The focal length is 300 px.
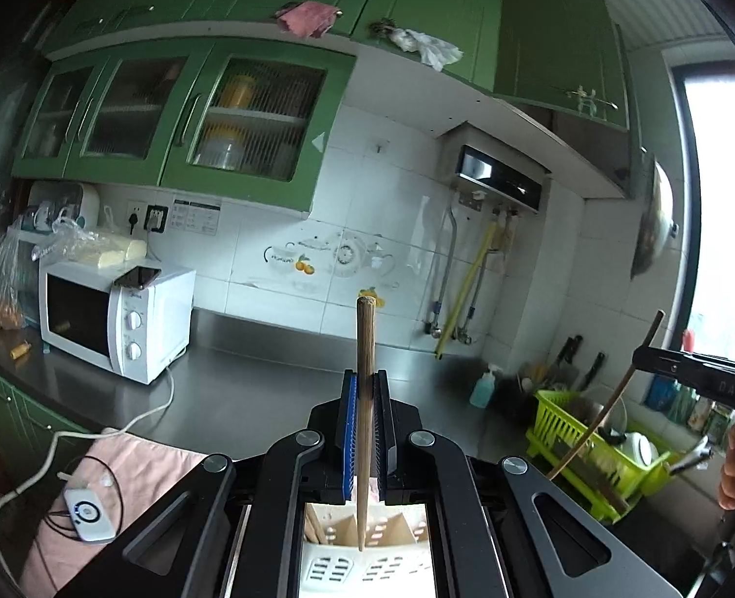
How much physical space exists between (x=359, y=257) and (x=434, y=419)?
0.568m

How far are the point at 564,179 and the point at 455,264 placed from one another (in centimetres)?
54.3

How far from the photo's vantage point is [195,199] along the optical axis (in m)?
0.823

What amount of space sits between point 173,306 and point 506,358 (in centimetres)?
110.1

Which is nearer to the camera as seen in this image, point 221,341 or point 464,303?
point 221,341

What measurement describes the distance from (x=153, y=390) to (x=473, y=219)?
3.772 feet

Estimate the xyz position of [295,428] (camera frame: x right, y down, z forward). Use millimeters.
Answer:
(-166, 300, 637)

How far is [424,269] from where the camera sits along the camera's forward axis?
3.430ft

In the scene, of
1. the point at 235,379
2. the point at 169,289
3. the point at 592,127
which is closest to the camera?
the point at 169,289

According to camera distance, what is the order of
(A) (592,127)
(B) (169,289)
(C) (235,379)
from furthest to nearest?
(A) (592,127) → (C) (235,379) → (B) (169,289)

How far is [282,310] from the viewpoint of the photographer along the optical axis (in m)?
0.966

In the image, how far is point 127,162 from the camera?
1.598 feet

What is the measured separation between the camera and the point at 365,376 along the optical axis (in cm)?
12.2

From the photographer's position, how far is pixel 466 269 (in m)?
1.074

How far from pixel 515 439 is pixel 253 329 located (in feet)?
3.020

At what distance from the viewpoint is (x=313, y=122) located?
571 millimetres

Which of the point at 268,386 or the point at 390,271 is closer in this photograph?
the point at 268,386

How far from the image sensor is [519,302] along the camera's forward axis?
101.4cm

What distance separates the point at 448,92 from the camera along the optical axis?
0.614 m

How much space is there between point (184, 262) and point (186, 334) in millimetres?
240

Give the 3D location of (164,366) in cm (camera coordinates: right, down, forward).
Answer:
(-54.1, 17.8, 65.6)

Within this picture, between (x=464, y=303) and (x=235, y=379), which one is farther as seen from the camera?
(x=464, y=303)

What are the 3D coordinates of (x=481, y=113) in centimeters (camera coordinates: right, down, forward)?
(31.3, -50.9, 66.8)
